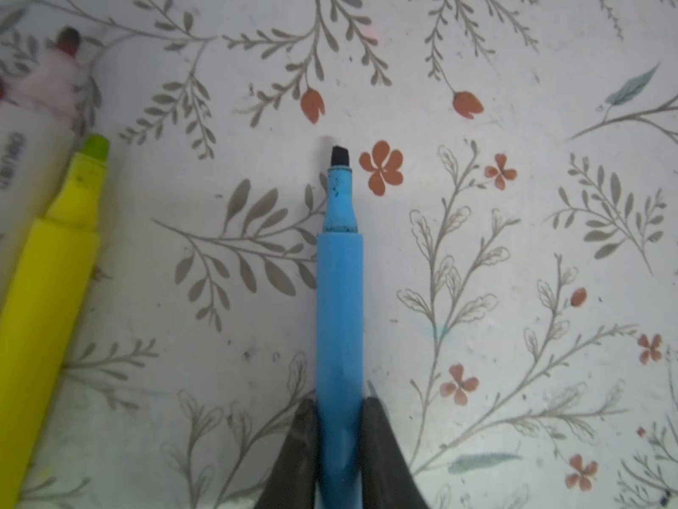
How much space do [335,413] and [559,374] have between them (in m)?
0.090

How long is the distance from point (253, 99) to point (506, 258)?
4.11 inches

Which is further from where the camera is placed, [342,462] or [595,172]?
[595,172]

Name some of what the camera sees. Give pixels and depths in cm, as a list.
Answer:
- yellow pen (34, 309): 7.7 cm
- blue pen (340, 303): 8.5 cm

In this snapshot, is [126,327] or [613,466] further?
[613,466]

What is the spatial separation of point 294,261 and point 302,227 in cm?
1.1

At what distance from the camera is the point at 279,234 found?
0.097 m

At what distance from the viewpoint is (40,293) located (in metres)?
0.077

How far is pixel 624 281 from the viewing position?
112mm

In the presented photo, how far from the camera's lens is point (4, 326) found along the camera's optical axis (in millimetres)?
76

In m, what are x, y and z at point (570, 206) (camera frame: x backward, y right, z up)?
(-0.109, 0.090, 0.018)

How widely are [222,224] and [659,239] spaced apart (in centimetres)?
17.0

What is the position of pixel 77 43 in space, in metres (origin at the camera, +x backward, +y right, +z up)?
(-0.085, -0.078, 0.059)

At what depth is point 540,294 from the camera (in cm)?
10.8

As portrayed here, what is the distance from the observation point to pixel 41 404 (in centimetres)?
8.3

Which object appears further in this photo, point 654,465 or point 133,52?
point 654,465

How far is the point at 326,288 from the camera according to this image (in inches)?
3.38

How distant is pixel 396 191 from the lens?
0.101 meters
